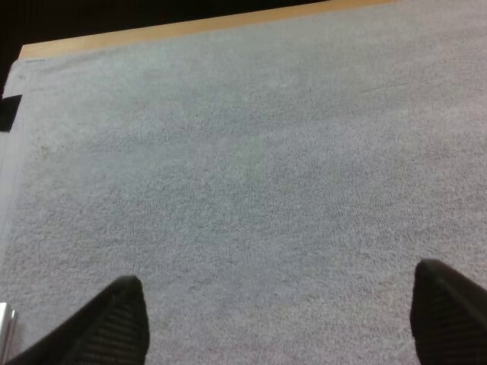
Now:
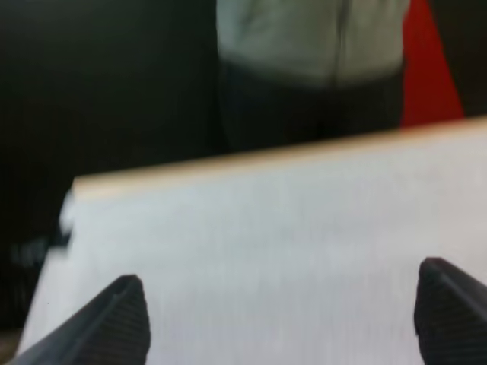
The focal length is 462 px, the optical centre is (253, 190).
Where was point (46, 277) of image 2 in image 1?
out of view
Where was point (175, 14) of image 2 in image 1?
out of view
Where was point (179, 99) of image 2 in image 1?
out of view
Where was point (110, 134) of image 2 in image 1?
out of view
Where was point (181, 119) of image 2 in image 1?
out of view
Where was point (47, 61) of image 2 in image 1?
out of view
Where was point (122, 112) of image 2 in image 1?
out of view
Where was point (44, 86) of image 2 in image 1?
out of view
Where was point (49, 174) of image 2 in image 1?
out of view
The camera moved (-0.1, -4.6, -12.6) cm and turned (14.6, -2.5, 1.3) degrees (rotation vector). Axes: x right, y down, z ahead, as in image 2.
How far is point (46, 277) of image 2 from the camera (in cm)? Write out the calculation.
Same point in image 1: out of view, so can't triangulate
Estimated depth ≈ 63.3 cm
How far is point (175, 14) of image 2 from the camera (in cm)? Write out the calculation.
Same point in image 1: out of view, so can't triangulate
Estimated depth ≈ 112.9 cm
